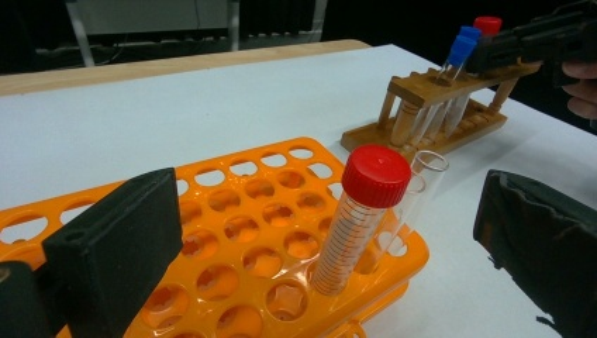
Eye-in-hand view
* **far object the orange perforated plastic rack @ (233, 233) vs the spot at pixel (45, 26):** The spot at pixel (45, 26)
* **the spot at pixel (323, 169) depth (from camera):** 29 centimeters
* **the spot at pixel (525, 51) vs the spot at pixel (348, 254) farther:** The spot at pixel (525, 51)
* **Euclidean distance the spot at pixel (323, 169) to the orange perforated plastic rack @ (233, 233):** 14 centimeters
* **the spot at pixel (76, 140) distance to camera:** 27 centimeters
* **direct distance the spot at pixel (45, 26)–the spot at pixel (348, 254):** 220 centimeters
